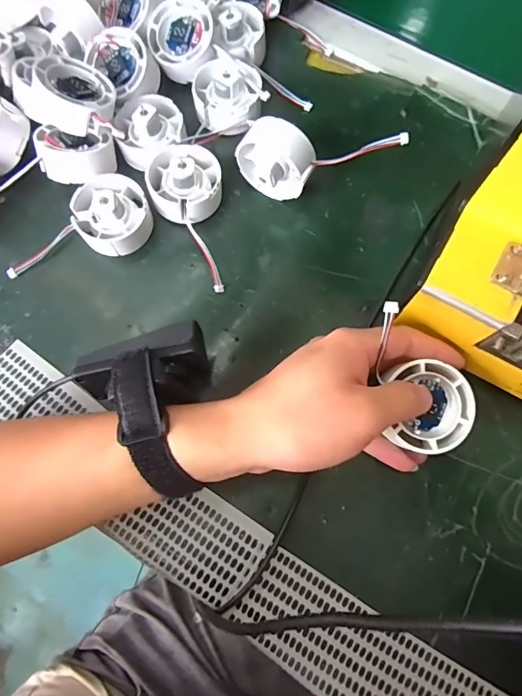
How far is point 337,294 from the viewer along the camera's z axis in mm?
306

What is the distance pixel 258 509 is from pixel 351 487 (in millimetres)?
60

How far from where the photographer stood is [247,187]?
0.334m

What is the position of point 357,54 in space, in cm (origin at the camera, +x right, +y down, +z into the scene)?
(8.4, -25.3, 36.6)

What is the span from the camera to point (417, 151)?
334mm

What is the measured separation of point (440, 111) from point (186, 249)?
0.232 meters

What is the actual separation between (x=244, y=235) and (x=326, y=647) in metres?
0.285

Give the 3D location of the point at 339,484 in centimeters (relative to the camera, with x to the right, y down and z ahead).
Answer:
(5.0, 8.6, 26.8)

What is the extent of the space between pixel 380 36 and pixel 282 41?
0.282 ft

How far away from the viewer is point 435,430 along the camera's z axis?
0.811 feet

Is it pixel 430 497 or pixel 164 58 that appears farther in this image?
pixel 164 58

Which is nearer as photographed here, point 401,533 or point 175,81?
point 401,533

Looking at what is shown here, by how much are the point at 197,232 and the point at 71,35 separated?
190 mm

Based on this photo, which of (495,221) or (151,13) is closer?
(495,221)

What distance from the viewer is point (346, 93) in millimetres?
354

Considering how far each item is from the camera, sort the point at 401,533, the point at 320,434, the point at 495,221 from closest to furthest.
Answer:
the point at 320,434, the point at 495,221, the point at 401,533

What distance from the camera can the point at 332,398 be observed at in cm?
20.1

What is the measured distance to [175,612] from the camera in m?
0.405

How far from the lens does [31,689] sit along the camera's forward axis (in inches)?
15.26

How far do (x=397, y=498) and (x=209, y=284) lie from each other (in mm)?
192

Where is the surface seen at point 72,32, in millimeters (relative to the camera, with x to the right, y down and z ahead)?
(-147, -247, 331)

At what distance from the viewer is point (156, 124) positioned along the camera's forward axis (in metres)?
0.325

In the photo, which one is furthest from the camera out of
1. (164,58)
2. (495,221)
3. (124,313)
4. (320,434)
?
(164,58)
